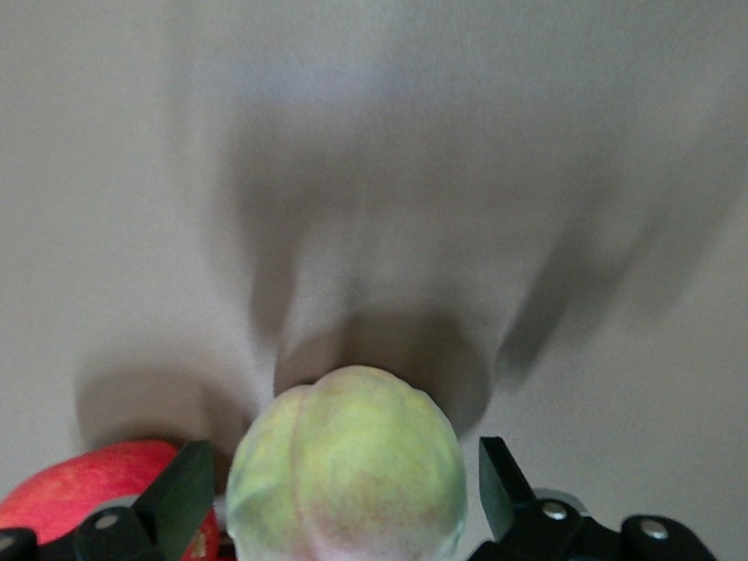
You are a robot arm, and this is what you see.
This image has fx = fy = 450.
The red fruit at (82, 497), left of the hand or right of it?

left

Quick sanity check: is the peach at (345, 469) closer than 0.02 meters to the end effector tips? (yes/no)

No.

